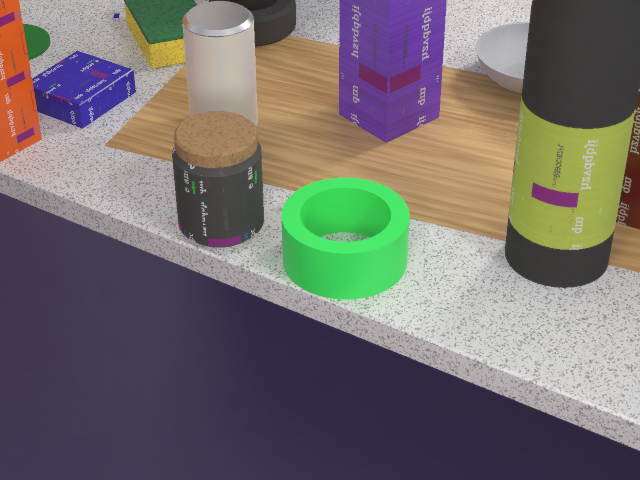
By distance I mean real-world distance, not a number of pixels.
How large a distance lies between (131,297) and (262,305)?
0.234m

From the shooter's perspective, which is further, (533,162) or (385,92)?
(385,92)

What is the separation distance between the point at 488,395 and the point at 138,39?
93.8 cm

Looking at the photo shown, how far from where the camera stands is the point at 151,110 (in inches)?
49.59

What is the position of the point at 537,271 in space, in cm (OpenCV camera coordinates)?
(17.9, 2.6, 103.3)

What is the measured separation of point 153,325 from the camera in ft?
7.079

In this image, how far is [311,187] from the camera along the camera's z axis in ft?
3.511

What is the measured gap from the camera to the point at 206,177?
1031 mm

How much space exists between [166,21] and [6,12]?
0.244 m

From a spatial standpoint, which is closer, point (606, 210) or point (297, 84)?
point (606, 210)

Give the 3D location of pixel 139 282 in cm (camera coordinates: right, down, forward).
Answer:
(-32.4, 7.6, 225.0)

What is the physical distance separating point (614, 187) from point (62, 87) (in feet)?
1.842

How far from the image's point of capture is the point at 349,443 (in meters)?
1.937

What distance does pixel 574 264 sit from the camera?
1021 mm

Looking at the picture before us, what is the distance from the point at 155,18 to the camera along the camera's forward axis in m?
1.340

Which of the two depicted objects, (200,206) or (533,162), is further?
(200,206)

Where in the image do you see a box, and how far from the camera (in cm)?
(82, 88), 124.2 cm

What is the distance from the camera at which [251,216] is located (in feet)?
3.514
